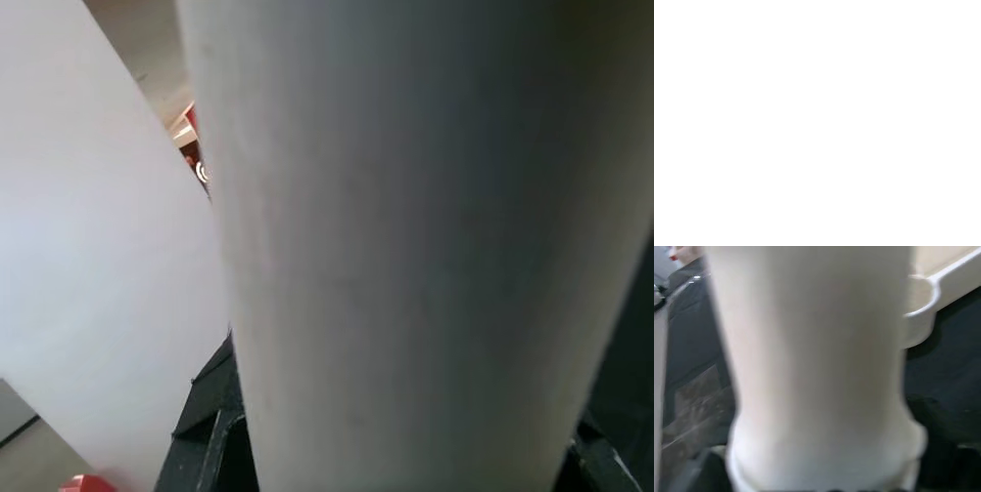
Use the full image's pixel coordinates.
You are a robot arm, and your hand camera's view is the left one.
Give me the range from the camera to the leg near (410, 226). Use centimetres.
4 centimetres
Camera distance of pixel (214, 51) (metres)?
0.05 metres
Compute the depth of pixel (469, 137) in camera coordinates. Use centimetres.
4 centimetres
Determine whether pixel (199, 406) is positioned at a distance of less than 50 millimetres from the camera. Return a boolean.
False
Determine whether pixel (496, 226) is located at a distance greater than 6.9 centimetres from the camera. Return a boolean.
False
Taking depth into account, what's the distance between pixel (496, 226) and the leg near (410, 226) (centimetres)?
1 centimetre
